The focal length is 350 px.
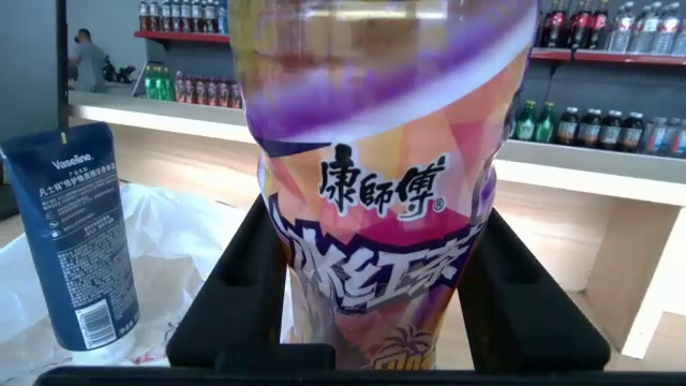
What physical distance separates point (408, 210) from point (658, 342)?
0.456 m

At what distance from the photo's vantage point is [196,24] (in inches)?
64.91

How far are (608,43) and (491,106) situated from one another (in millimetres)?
1785

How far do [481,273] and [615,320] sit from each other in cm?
38.4

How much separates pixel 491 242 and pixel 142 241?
0.370 m

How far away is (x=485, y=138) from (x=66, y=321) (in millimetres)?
317

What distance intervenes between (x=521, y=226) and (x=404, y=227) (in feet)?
1.390

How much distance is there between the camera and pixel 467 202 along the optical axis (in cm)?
7.2

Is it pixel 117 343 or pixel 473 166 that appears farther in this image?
pixel 117 343

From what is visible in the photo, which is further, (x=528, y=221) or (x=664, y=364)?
(x=528, y=221)

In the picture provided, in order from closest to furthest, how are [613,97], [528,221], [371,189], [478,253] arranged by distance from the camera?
[371,189], [478,253], [528,221], [613,97]

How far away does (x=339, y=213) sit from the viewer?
0.071 meters

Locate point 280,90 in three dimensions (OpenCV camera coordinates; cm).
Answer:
(-1.1, -1.8, 6.1)

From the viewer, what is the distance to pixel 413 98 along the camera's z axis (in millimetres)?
57

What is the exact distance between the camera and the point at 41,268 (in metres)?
0.240

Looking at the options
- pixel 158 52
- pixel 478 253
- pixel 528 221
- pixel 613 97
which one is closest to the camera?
pixel 478 253

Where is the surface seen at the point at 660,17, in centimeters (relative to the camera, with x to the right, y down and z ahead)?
(118.9, -65.2, 131.6)

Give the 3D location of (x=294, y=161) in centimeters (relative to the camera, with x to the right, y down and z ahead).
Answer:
(-0.9, -0.6, 6.8)

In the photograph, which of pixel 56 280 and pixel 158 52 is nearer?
pixel 56 280

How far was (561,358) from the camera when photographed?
64 millimetres

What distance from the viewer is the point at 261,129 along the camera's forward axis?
6.9 cm

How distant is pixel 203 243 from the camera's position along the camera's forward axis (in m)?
0.387

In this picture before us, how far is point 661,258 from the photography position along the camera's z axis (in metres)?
0.305
